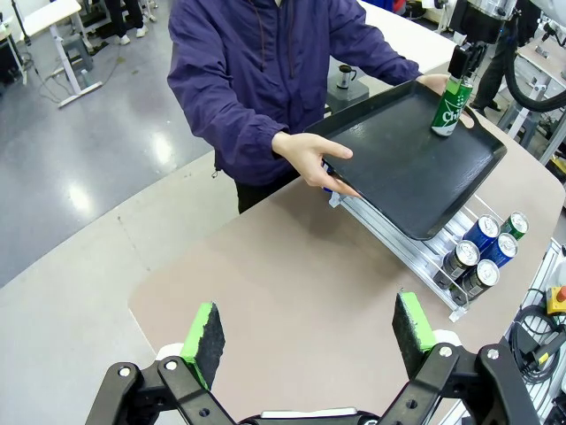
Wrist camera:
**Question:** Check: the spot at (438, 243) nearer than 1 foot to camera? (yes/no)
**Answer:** No.

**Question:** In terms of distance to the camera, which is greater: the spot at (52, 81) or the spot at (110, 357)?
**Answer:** spot at (52, 81)

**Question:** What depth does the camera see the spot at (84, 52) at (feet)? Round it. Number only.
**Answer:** 8

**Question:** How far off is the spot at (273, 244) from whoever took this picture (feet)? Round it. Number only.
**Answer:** 2

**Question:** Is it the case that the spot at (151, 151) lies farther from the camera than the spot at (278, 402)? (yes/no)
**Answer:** Yes.

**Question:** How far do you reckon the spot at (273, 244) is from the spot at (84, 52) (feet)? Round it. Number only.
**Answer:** 11

